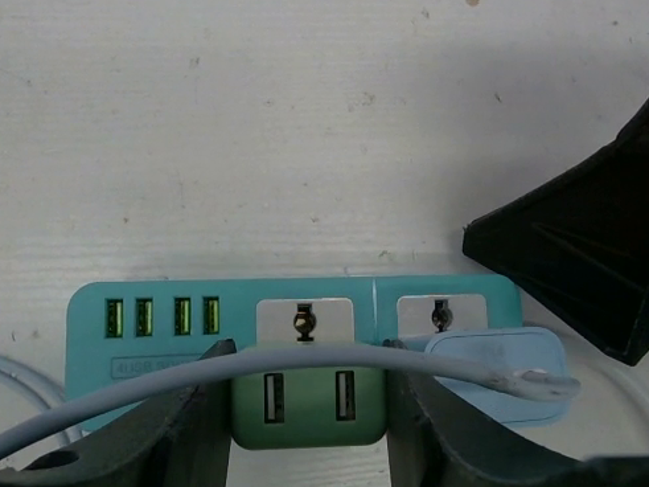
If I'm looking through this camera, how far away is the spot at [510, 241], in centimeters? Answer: About 18.6cm
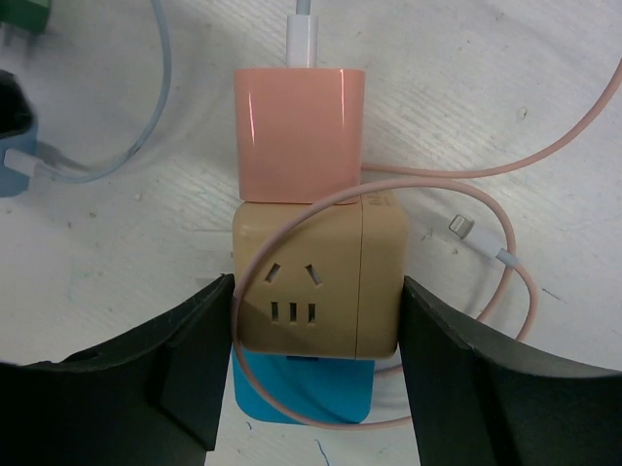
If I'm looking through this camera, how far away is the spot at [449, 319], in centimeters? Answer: About 9.7cm
